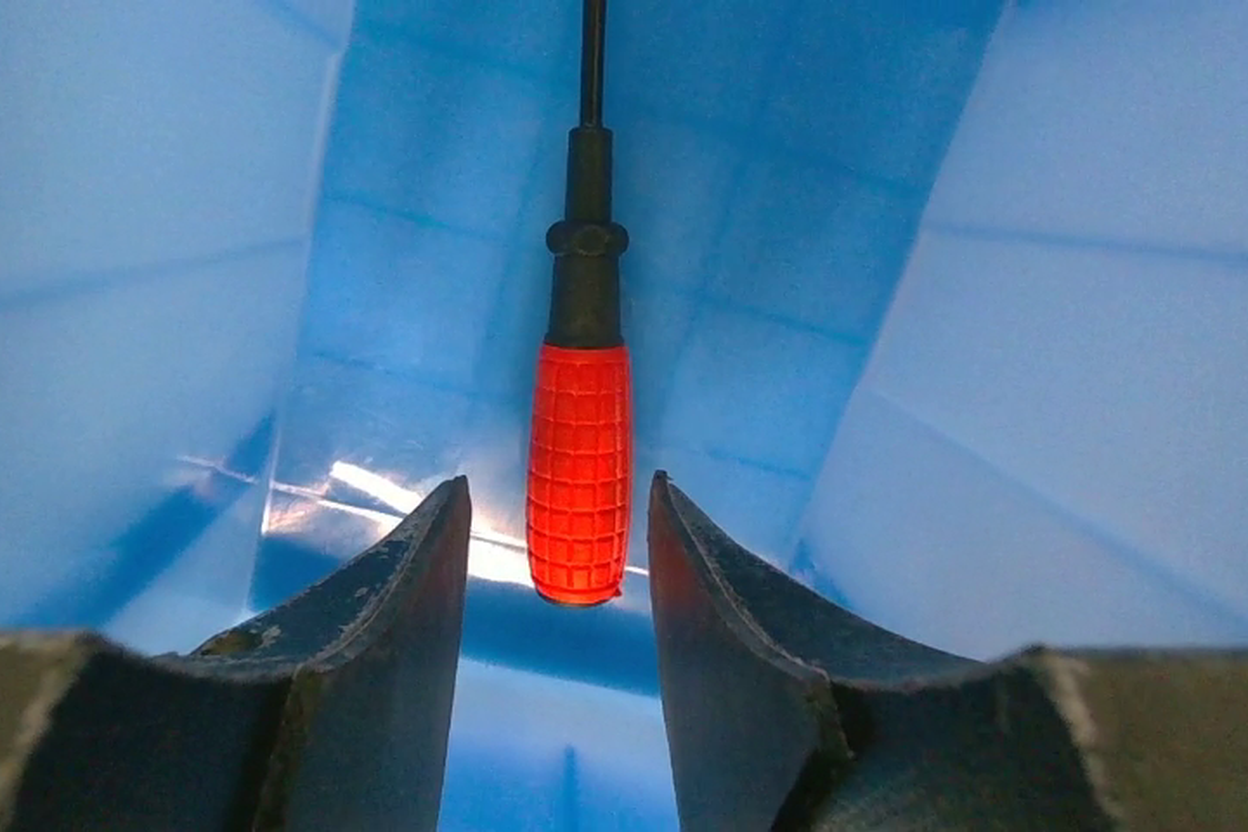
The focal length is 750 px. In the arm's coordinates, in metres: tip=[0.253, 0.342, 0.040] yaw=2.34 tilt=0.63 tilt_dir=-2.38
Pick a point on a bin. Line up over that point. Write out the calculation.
Bin: pixel (68, 347)
Spot straight below the gripper: (562, 491)
Error right in the picture ~ -0.057 m
Error up in the picture ~ 0.039 m
Picture right, in the arm's axes = (cos(yaw), sin(yaw)) = (cos(2.34), sin(2.34)) = (-0.696, 0.718)
Picture up, in the arm's axes = (-sin(yaw), cos(yaw)) = (-0.718, -0.696)
Move = error right * picture right + error up * picture up = -0.057 * (-0.696, 0.718) + 0.039 * (-0.718, -0.696) = (0.012, -0.068) m
Target = tip + move = (0.253, 0.342) + (0.012, -0.068) = (0.265, 0.274) m
Length of the move = sqrt(0.012**2 + (-0.068)**2) = 0.069 m
Lined up before moving (within 0.02 m)? 0.069 >= 0.02, so no
